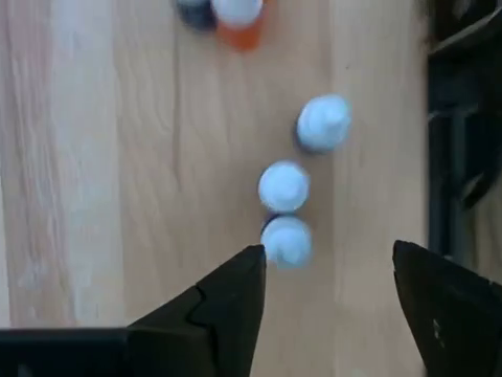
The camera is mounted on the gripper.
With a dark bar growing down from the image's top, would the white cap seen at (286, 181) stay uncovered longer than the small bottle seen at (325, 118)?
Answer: yes
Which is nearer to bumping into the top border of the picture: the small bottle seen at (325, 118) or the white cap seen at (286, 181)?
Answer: the small bottle
